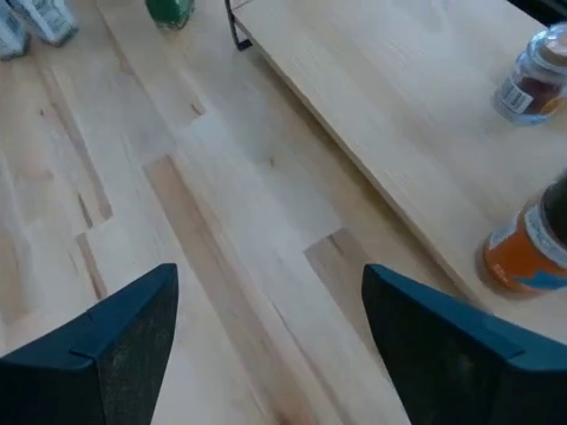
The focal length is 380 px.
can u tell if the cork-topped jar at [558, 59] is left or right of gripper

right

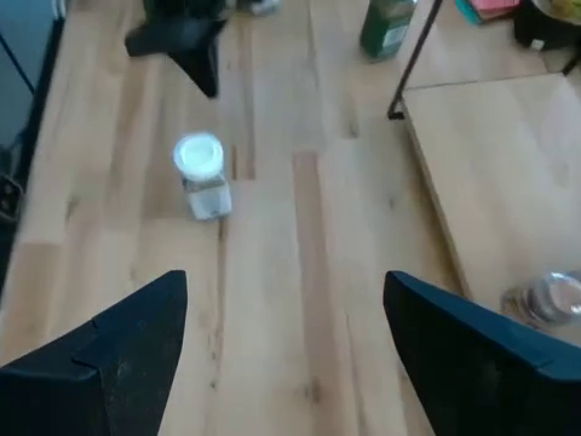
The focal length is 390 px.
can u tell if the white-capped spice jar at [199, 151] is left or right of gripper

left

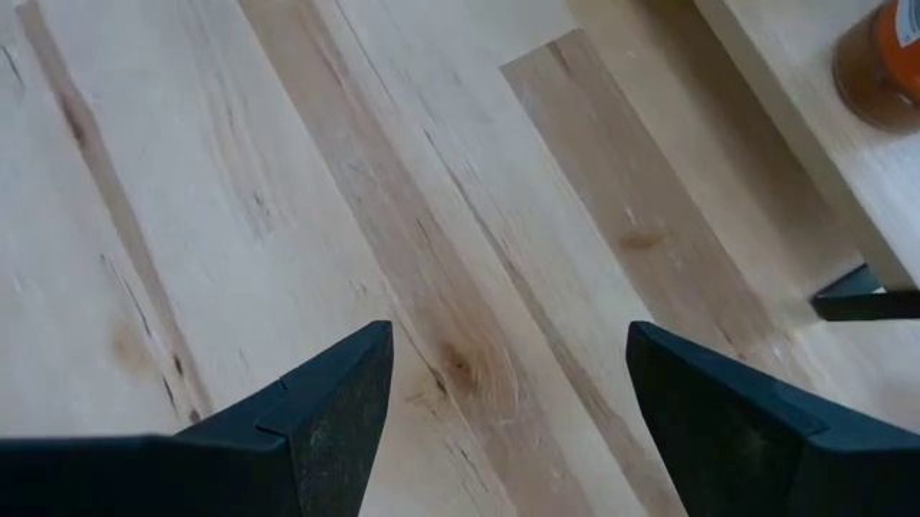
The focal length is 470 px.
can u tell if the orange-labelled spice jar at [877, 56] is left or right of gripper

right

